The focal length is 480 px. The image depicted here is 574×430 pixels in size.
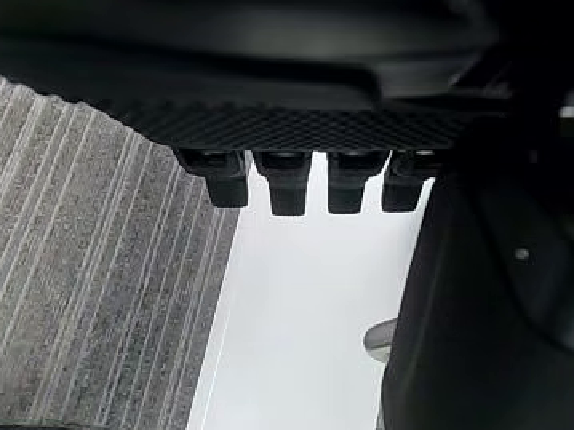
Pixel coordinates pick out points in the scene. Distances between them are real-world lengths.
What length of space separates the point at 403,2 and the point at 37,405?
58.7cm

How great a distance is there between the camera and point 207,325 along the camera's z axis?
60.7cm

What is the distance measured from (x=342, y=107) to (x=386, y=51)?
11 mm

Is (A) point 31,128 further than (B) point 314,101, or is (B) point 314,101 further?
(A) point 31,128

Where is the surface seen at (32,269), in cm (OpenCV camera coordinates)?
(-28.9, 6.3, 56.0)

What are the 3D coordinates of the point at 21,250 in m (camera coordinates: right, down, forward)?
(-0.302, 0.042, 0.563)

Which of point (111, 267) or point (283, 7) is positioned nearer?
point (283, 7)

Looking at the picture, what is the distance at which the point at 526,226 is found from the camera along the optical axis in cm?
4.7

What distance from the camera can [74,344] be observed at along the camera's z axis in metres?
0.546

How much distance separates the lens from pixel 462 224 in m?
0.053

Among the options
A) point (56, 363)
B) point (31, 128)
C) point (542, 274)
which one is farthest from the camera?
point (31, 128)

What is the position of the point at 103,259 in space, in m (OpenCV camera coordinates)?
(-0.223, 0.055, 0.592)

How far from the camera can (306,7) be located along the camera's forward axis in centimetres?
5.0

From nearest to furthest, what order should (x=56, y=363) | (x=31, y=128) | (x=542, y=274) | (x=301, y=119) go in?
(x=542, y=274)
(x=301, y=119)
(x=56, y=363)
(x=31, y=128)

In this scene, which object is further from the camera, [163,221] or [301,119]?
[163,221]

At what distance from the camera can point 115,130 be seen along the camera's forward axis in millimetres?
660

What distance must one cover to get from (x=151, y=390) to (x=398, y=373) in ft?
1.817

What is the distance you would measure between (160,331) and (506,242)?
0.583 meters

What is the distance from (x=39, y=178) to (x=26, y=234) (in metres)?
0.072

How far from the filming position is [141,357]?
1.856ft

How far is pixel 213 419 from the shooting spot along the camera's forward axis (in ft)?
1.486

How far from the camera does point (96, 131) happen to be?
0.651 metres
